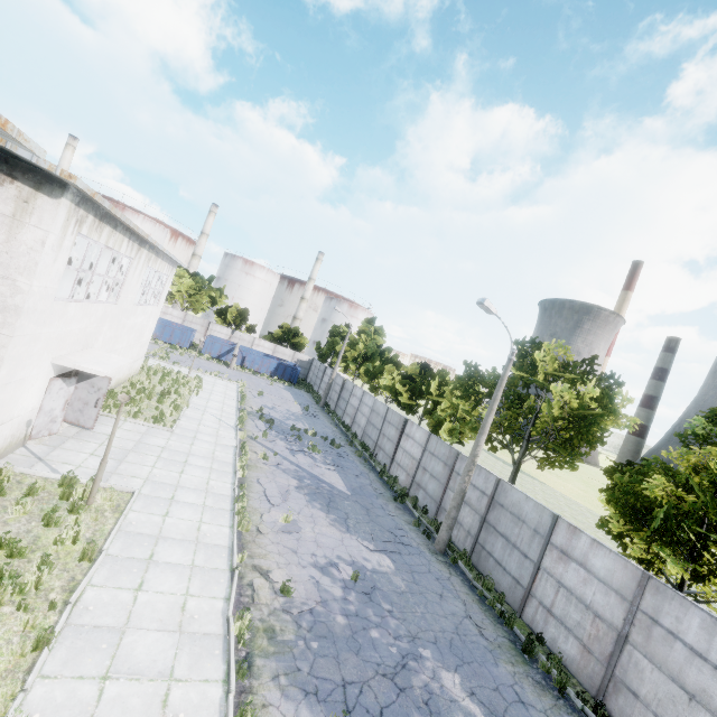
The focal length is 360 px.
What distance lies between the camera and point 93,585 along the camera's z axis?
7.58 metres

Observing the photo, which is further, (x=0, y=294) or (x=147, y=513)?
(x=147, y=513)

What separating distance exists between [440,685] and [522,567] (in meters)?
5.96

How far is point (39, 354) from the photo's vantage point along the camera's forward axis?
34.4ft

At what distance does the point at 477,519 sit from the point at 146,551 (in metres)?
12.4

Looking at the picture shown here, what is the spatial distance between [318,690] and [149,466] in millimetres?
9507

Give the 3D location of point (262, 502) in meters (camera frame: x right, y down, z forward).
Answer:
(-3.63, 5.46, 13.59)

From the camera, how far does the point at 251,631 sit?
7.89 m

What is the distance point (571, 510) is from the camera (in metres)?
32.7

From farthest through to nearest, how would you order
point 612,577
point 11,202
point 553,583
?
point 553,583 → point 612,577 → point 11,202

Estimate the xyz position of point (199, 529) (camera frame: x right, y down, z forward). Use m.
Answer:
(-4.72, 5.09, 10.67)

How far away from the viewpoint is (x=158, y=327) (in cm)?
4006

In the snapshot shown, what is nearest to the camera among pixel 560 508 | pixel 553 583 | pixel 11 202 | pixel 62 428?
pixel 11 202

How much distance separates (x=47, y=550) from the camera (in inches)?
315

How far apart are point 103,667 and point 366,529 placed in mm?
9767

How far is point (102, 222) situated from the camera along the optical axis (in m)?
11.4

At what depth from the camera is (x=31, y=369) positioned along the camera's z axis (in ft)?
34.0

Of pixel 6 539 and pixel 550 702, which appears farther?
pixel 550 702

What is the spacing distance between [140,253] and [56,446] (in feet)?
28.1

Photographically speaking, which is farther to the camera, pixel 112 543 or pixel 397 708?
pixel 112 543

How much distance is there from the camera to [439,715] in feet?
24.8

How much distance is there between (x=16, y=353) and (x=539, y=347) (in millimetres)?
20664

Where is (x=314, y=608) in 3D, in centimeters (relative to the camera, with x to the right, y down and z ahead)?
(-114, 644, 922)
